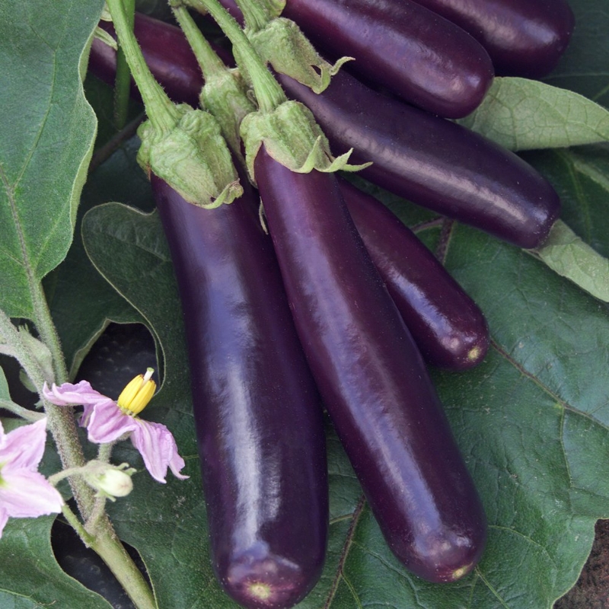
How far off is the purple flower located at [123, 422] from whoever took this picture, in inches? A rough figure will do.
The distance between the lens and the purple flower located at [123, 422] is 14 in.
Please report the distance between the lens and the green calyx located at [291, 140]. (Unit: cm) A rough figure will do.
The green calyx located at [291, 140] lies at roughly 35 cm from the camera.
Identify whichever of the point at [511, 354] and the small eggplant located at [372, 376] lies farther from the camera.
Of the point at [511, 354] and the small eggplant located at [372, 376], the one with the larger depth is the point at [511, 354].
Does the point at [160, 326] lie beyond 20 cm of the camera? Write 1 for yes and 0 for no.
1
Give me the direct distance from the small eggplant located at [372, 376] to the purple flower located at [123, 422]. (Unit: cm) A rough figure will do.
The actual distance between the small eggplant located at [372, 376] and the purple flower located at [123, 422] is close to 7 cm.
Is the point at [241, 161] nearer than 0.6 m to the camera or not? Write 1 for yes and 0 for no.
1
